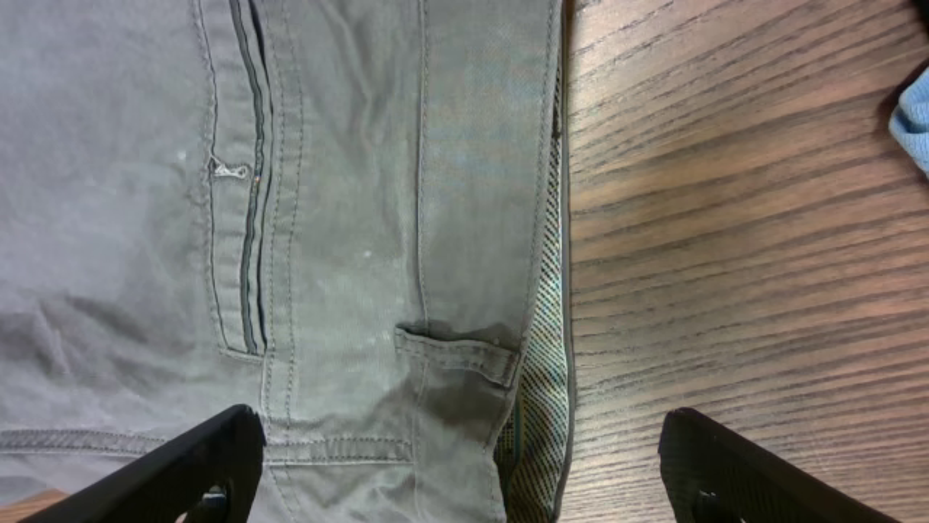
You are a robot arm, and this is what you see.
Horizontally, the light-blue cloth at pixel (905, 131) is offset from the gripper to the right.
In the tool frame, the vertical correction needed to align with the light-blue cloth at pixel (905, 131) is 51 mm up.
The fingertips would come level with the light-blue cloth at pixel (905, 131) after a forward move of 53 mm.
